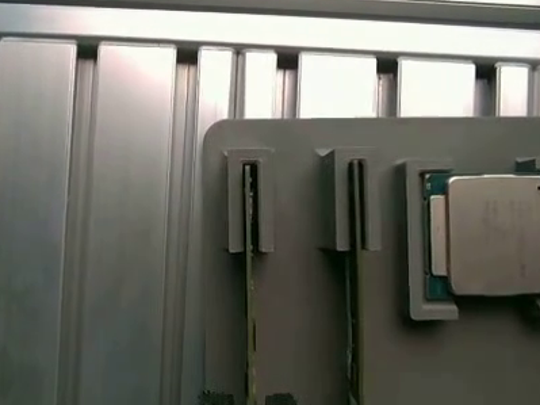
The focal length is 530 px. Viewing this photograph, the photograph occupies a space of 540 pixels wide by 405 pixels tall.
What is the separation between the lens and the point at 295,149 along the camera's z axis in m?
0.205

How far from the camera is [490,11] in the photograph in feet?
0.731

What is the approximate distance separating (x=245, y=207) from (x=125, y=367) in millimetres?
79

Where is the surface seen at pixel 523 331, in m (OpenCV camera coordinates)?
(0.096, 0.049, 0.209)

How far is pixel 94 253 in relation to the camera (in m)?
0.200

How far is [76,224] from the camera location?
20.1cm

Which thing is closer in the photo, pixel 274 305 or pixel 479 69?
pixel 274 305

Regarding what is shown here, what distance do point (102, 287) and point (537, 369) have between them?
169 millimetres

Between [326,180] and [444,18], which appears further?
[444,18]

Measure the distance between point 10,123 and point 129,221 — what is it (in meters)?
0.061

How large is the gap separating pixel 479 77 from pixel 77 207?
0.556 ft

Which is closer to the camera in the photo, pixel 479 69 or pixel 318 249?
pixel 318 249

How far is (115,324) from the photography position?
199mm

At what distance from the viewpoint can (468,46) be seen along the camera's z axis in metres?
0.220

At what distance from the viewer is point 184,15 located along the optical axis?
21.0 centimetres

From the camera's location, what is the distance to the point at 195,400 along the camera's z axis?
20.0 centimetres

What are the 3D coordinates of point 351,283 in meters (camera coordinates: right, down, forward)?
(0.028, 0.028, 0.189)

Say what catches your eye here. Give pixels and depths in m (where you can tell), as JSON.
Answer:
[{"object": "ram", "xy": [252, 309]}, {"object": "grey holder", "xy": [306, 320], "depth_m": 0.201}, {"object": "processor chip", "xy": [494, 233], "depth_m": 0.195}]
